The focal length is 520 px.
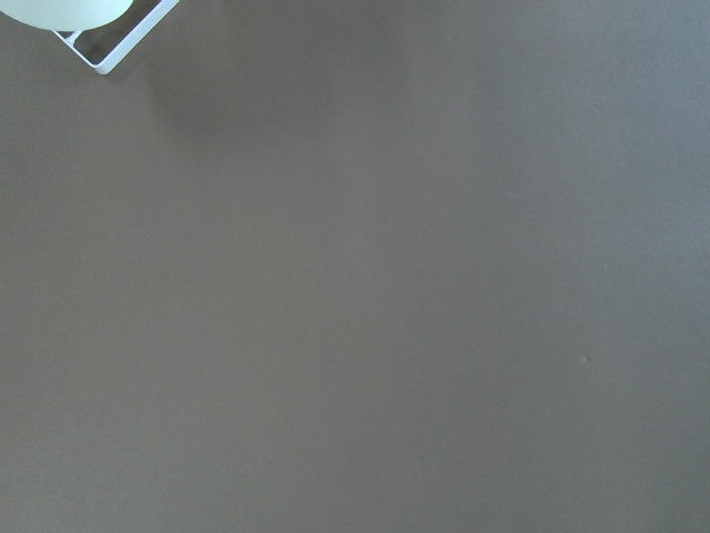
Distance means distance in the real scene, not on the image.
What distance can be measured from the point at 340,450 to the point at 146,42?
0.311 meters

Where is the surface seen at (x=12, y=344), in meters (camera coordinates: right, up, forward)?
(-0.228, -0.050, 0.342)

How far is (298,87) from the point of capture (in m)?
0.359

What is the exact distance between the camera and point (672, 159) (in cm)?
39.3

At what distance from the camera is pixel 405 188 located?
37.0 centimetres

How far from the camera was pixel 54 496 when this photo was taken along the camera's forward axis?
347mm

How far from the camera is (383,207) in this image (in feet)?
1.208

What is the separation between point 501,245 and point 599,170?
0.310 feet

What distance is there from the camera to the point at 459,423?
0.378m

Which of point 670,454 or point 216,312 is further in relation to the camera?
point 670,454

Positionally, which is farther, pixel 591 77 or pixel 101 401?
pixel 591 77

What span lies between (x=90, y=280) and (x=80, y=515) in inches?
6.30

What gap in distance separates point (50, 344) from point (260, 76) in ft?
0.755

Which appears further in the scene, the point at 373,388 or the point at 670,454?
the point at 670,454

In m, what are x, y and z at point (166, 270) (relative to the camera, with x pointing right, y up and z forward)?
(-0.129, -0.001, 0.352)

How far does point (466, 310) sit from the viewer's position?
377 millimetres

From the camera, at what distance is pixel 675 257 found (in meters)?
0.395

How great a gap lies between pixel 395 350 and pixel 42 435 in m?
0.246

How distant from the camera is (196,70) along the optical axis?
35.1 cm

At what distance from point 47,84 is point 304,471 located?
1.034 feet

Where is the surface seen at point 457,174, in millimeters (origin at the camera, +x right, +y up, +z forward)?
(74, 69, 374)
